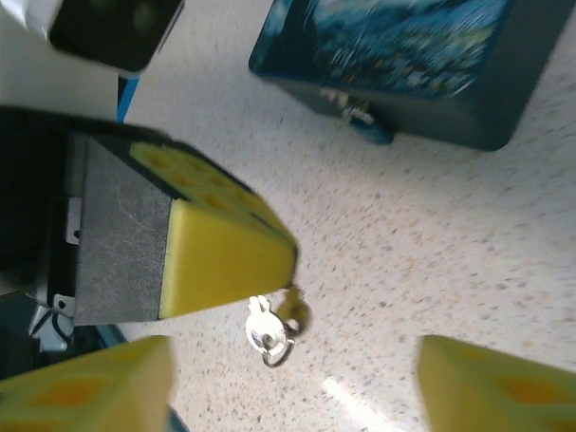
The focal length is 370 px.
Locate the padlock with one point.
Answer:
(294,312)

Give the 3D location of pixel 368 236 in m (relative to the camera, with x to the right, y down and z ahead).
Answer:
(0.056, 0.015, 0.259)

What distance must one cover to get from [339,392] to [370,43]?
0.709ft

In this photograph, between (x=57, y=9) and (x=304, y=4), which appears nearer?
(x=57, y=9)

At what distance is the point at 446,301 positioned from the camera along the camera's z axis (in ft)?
0.703

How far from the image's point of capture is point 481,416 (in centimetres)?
6.4

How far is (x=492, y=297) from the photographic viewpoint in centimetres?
19.9

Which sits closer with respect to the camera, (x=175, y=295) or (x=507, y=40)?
(x=175, y=295)

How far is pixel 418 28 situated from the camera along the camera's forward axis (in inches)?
7.18

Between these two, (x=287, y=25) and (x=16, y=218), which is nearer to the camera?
(x=16, y=218)

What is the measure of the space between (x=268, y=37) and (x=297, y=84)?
0.174ft

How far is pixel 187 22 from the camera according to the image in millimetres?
551

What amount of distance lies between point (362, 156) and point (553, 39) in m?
0.130

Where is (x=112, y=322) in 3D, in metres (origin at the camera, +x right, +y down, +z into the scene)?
(-0.053, 0.032, 0.111)

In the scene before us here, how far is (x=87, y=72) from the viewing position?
12.9 cm

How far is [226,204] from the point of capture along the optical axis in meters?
0.113

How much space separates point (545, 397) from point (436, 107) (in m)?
0.141

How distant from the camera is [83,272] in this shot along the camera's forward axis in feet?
0.371
